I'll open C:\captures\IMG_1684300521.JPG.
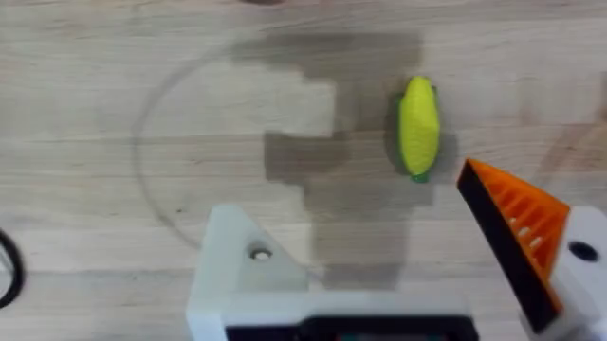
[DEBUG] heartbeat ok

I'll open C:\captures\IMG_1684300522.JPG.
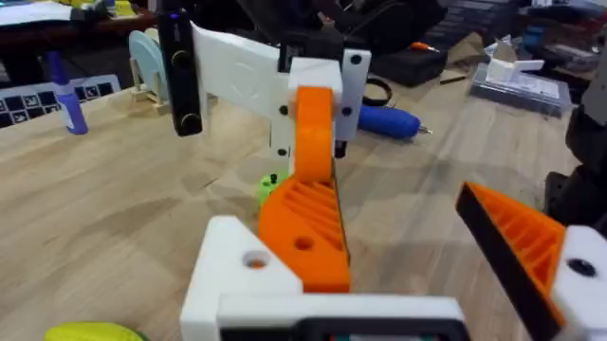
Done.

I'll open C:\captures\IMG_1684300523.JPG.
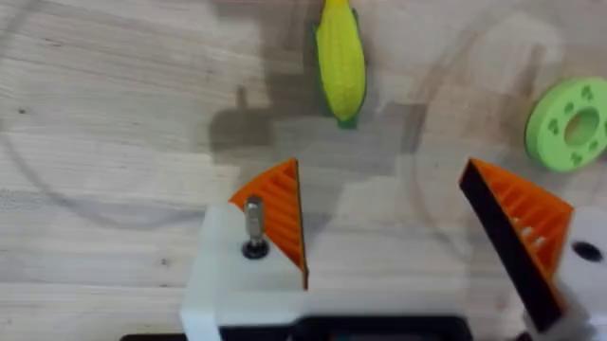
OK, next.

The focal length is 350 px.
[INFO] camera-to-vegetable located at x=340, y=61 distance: 0.26 m.
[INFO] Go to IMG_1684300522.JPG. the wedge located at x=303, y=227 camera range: 0.15 m.
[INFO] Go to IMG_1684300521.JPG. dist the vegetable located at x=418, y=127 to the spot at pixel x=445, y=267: 0.15 m.
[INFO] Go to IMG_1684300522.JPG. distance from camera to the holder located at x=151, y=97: 0.61 m.
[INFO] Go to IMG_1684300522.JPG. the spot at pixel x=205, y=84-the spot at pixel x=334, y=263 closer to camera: The spot at pixel x=334, y=263.
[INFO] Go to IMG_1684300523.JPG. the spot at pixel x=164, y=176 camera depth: 0.29 m.
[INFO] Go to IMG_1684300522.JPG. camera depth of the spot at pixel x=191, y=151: 0.50 m.
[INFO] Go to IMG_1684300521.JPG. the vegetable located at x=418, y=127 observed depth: 0.30 m.
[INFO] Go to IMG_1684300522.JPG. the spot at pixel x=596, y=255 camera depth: 0.14 m.
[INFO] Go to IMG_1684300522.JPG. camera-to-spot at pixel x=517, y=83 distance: 0.78 m.
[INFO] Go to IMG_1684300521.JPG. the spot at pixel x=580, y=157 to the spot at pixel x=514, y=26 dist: 0.14 m.
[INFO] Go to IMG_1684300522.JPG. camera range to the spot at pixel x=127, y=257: 0.34 m.
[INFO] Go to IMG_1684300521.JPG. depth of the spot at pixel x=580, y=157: 0.33 m.
